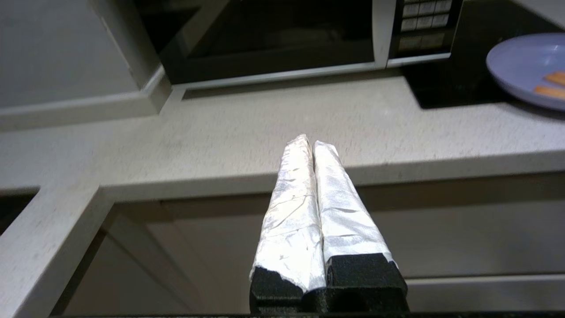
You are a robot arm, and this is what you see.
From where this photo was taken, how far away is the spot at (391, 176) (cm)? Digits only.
37.0

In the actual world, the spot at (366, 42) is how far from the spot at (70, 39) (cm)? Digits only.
46.4

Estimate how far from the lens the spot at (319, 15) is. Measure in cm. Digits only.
42.9

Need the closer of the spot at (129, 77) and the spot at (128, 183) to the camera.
spot at (128, 183)

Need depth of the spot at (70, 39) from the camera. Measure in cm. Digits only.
45.2

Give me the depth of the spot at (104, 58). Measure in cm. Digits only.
47.1

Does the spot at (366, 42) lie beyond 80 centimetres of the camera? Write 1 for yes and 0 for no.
0

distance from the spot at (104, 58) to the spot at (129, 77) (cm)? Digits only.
4.4

